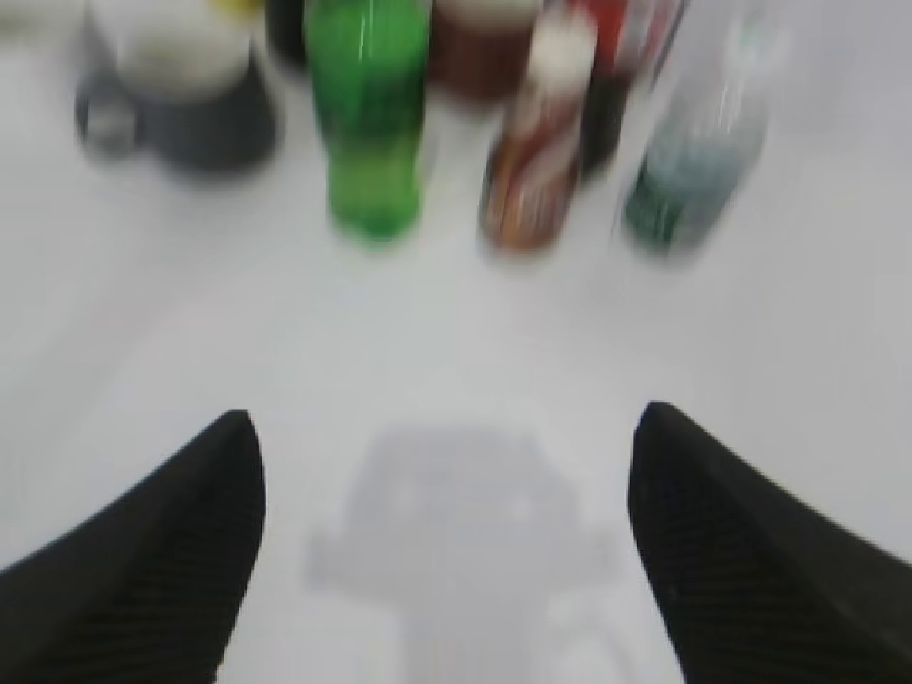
Fingertips: closer than 200 mm to the sprite?
=> no
